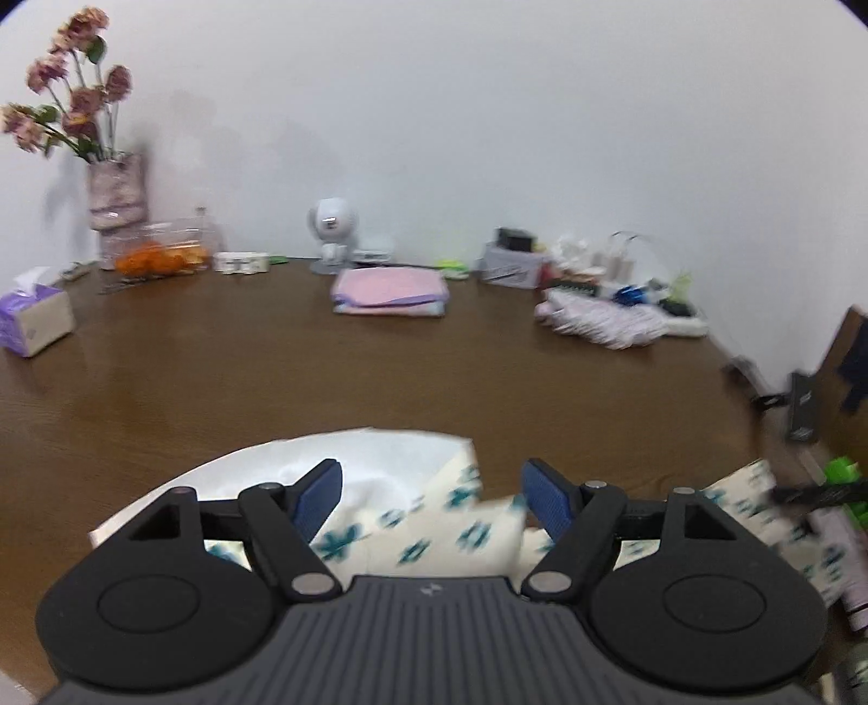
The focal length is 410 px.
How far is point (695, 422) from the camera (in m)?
0.400
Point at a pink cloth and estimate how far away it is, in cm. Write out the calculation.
Location: (378, 284)
Endpoints: (332, 288), (445, 285)
Size in the image = sqrt((445 - 332)^2 + (288 - 285)^2) = 113 px
True size: about 16.1 cm
Depth = focal length * true size / size in the image = 410 * 16.1 / 113 = 58.4 cm
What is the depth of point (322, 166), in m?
0.662
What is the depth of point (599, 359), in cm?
50.3
